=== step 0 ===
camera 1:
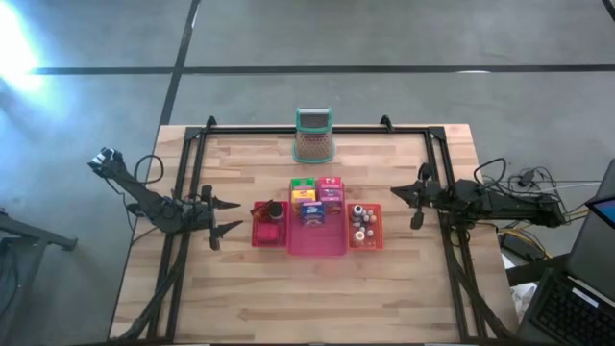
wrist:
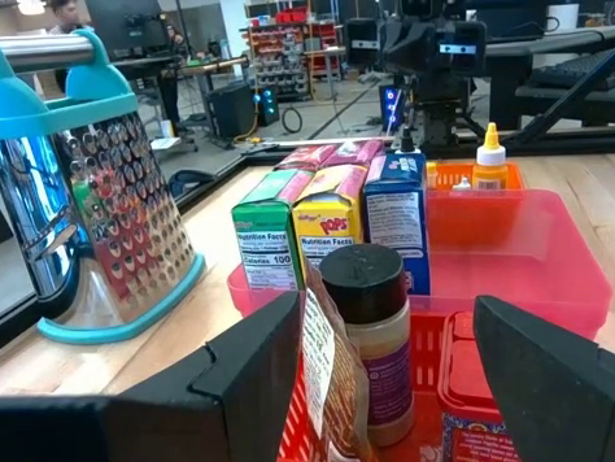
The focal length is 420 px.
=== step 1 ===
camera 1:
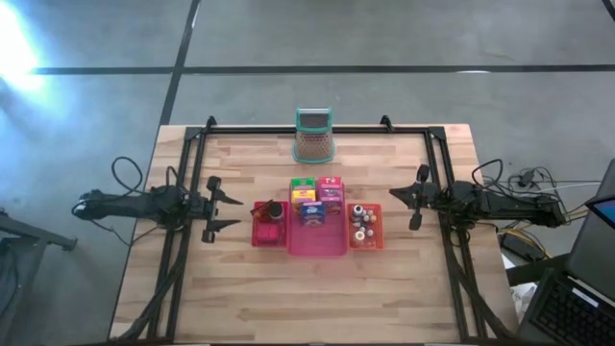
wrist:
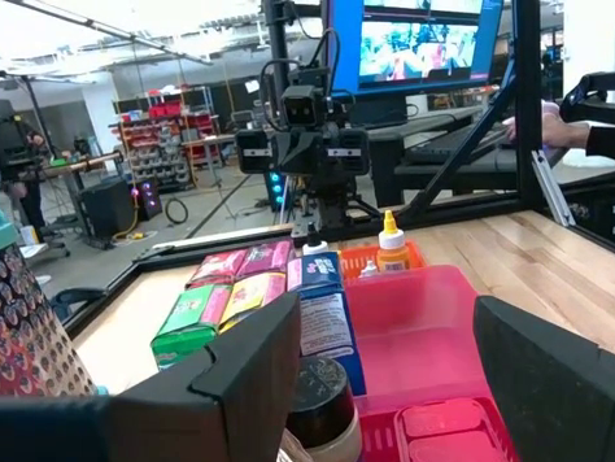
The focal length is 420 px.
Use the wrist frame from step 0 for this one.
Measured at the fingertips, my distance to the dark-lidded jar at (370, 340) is 8.1 centimeters.
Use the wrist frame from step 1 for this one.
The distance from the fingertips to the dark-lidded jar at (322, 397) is 8.0 centimeters.
